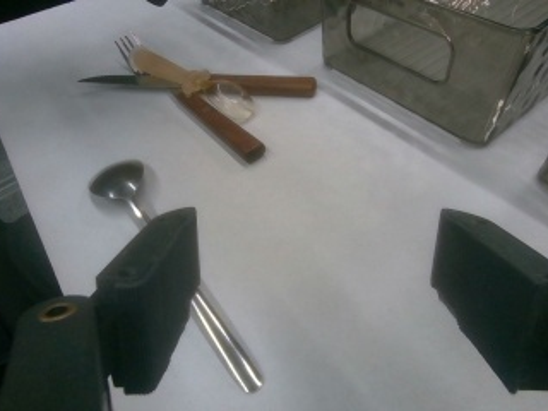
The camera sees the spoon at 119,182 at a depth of 23.7 cm.
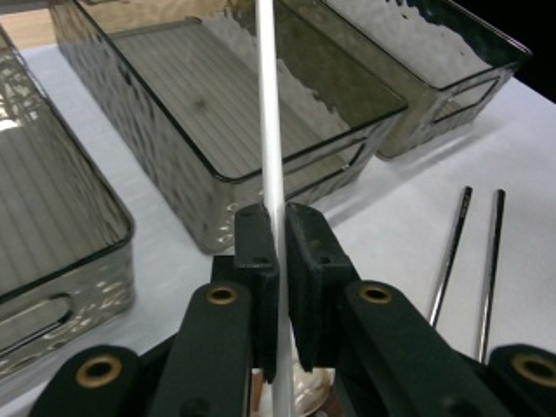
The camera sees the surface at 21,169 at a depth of 23.5 cm.
